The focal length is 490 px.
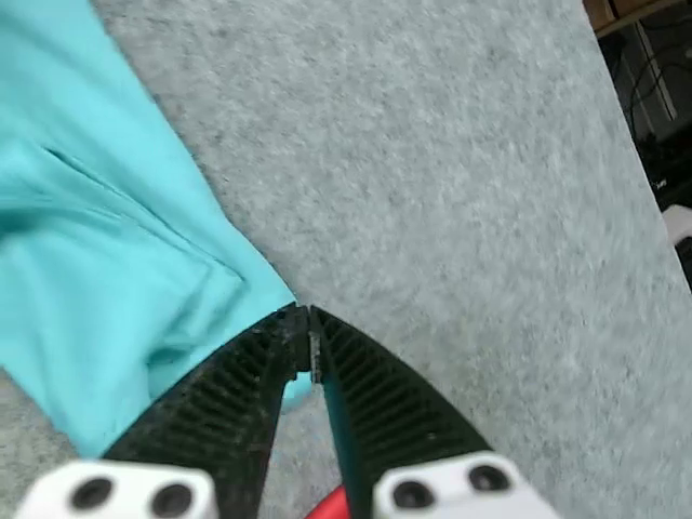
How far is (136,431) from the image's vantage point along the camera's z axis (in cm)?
8.8

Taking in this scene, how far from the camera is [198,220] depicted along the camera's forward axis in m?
0.231

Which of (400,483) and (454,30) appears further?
(454,30)

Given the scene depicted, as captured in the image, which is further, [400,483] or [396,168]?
[396,168]

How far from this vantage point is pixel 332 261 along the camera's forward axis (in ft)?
0.833

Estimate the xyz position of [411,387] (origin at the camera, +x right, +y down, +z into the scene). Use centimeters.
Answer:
(1.5, 2.8, 10.1)

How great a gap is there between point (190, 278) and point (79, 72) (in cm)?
10.2

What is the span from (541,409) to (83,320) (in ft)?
0.840

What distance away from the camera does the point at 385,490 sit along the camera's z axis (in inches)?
2.95

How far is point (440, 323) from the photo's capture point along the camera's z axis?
275mm

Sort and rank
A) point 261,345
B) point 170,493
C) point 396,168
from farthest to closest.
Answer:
point 396,168 → point 261,345 → point 170,493

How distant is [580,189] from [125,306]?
26.3 centimetres

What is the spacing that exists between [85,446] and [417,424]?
18.2 cm

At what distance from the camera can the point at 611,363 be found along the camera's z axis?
0.314 m

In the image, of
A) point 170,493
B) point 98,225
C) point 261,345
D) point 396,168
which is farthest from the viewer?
point 396,168

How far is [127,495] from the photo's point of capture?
2.81 inches

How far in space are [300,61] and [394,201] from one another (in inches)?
3.39

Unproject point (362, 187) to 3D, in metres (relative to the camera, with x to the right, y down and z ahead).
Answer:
(0.012, -0.035, 0.258)

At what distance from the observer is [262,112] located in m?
0.241

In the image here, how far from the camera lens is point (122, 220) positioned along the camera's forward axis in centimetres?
22.1

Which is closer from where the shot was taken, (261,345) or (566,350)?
(261,345)

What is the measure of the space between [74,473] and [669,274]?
36.2 centimetres

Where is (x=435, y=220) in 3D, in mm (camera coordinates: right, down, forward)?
(53, -19, 272)
